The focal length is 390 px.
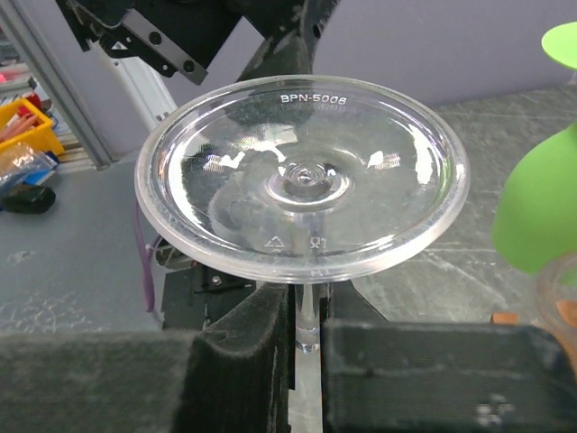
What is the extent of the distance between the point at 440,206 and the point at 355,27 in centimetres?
70.6

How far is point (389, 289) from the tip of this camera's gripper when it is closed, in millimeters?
385

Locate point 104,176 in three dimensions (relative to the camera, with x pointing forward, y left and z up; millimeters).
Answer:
(795, 353, 78)

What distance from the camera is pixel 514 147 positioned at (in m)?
0.657

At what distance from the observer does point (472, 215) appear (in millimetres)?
566

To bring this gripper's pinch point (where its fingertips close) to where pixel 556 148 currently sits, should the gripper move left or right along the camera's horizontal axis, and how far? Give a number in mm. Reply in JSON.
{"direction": "right", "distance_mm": 175}

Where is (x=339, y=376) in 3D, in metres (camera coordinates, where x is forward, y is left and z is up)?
(0.031, -0.004, -0.013)

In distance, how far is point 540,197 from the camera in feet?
0.862

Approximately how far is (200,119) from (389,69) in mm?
729

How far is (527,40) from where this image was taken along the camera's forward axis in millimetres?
720

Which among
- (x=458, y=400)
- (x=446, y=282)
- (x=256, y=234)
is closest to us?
(x=458, y=400)

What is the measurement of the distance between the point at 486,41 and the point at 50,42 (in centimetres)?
77.3

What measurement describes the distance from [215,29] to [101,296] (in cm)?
47.8

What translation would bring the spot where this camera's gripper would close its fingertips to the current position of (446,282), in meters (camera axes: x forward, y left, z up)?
(0.346, -0.197, -0.069)

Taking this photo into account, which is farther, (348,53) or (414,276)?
(348,53)

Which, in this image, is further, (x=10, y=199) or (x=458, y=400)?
(x=10, y=199)

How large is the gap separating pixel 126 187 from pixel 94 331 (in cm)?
30.1

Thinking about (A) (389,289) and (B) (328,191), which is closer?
(B) (328,191)

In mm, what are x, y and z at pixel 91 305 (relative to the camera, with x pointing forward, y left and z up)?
(573, 271, -123)

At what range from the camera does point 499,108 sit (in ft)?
2.437

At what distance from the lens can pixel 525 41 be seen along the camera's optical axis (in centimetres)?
72.1

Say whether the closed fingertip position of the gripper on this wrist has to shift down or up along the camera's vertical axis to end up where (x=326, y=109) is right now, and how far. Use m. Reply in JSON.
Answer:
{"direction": "up", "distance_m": 0.046}

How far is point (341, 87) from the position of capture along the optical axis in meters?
0.107

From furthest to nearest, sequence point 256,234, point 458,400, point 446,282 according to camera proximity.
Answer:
point 446,282, point 256,234, point 458,400

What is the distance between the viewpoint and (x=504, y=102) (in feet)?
2.483

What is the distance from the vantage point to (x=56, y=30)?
667 mm
